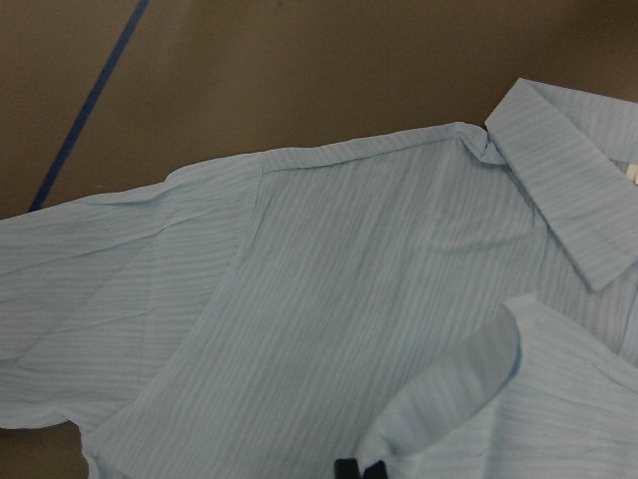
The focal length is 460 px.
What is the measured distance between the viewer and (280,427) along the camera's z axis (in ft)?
0.906

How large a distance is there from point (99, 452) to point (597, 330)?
31.2cm

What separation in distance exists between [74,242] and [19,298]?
58 mm

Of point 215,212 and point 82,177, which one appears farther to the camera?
point 82,177

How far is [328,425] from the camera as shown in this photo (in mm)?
271

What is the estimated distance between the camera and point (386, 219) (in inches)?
11.75

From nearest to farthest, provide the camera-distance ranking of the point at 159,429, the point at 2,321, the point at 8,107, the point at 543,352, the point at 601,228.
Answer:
the point at 543,352 → the point at 601,228 → the point at 159,429 → the point at 2,321 → the point at 8,107

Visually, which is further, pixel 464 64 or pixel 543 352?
pixel 464 64

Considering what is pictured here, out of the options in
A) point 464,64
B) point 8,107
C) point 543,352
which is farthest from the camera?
point 8,107

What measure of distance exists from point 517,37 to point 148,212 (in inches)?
11.24

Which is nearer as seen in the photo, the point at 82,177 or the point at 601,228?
the point at 601,228

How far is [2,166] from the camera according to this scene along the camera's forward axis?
37.7 centimetres

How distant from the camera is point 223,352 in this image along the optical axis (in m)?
0.297

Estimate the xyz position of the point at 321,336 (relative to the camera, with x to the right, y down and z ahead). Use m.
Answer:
(0.001, 0.061, 0.286)

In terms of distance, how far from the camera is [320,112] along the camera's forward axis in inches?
12.94

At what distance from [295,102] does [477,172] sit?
137mm

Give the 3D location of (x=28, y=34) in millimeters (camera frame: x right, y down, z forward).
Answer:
(-259, -181, 407)

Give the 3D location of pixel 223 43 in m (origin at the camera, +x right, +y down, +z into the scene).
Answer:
(-0.076, -0.152, 0.361)

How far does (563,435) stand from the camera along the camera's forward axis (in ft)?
0.776

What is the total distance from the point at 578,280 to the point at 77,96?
0.393 meters

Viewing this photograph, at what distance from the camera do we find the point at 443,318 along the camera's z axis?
0.275 meters

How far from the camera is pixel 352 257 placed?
0.971 ft

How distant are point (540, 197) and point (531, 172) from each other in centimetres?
1.6
